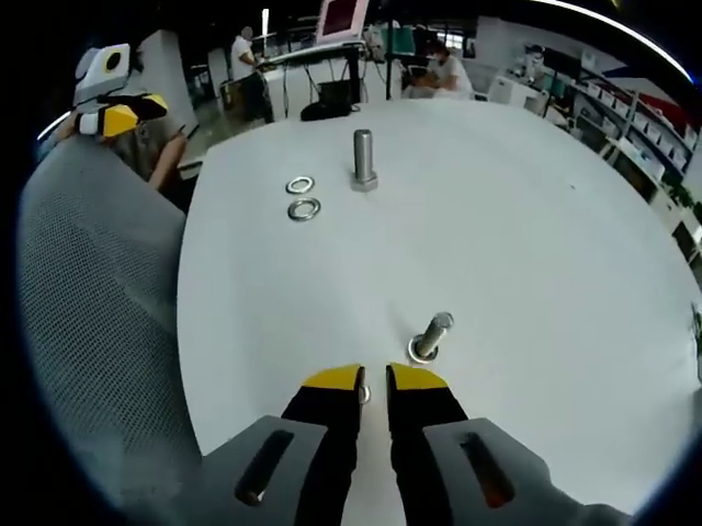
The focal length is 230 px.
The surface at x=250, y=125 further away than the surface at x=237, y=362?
yes
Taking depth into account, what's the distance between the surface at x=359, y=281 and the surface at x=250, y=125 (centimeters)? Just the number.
360
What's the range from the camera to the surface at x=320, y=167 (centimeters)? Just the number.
29
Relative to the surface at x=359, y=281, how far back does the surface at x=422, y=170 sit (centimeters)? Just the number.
10
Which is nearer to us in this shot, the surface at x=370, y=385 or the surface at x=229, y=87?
surface at x=370, y=385
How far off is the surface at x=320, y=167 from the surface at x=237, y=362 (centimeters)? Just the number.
26
